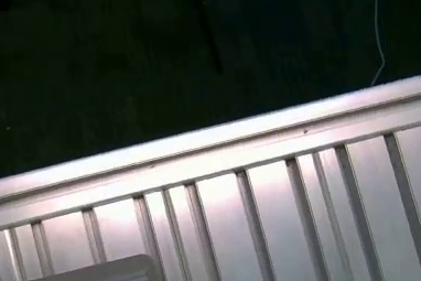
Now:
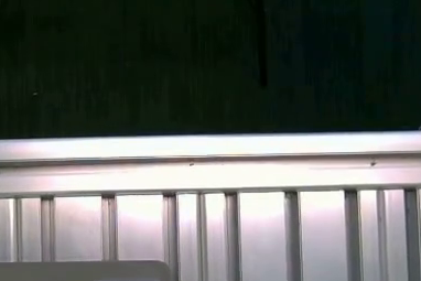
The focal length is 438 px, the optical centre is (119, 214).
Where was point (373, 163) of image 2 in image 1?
[305, 131]
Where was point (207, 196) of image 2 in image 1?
[171, 191]
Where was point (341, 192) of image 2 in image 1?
[282, 162]
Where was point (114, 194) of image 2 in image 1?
[91, 207]
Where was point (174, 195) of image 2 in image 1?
[142, 196]
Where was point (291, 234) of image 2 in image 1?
[249, 206]
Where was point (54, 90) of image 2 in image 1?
[25, 121]
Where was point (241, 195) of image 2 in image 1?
[199, 183]
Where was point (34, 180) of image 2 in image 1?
[21, 210]
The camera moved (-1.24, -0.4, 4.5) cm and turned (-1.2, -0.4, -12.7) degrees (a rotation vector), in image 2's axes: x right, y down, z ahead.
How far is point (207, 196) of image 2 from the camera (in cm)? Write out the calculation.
Same point in image 1: (171, 191)
Lens distortion: small
With the camera's turn undone = (171, 191) rotated by (1.2, 0.4, 12.7) degrees = (179, 194)
Shift in x = 179 - 207 = -28 px
Pixels from centre = 179 - 119 = 60 px
Depth = (focal length * move right - pixels from centre * move ahead) / shift = (438 * (-1.24) - 60 * 4.5) / (-28) = (-543.12 - 270) / (-28) = -813.12 / (-28) = 29.0 cm
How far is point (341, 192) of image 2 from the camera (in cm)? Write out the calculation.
Same point in image 1: (282, 162)
Lens distortion: small
With the camera's turn undone = (282, 162) rotated by (1.2, 0.4, 12.7) degrees = (294, 190)
Shift in x = 294 - 341 = -47 px
Pixels from centre = 294 - 119 = 175 px
Depth = (focal length * move right - pixels from centre * move ahead) / shift = (438 * (-1.24) - 175 * 4.5) / (-47) = (-543.12 - 787.5) / (-47) = -1330.62 / (-47) = 28.3 cm
